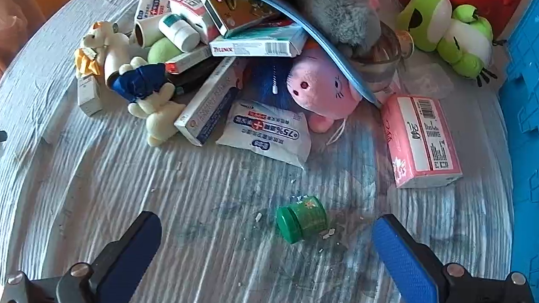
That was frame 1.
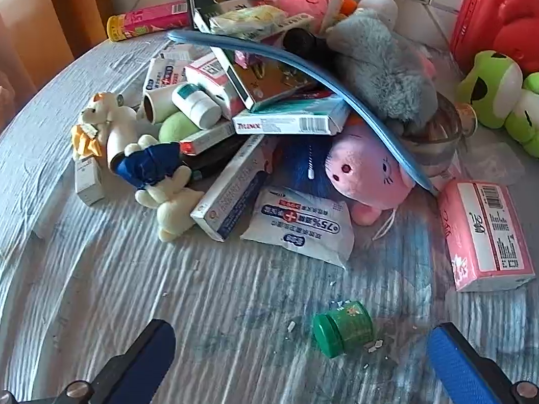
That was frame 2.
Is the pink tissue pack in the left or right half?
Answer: Right
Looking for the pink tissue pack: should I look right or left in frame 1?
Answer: Right
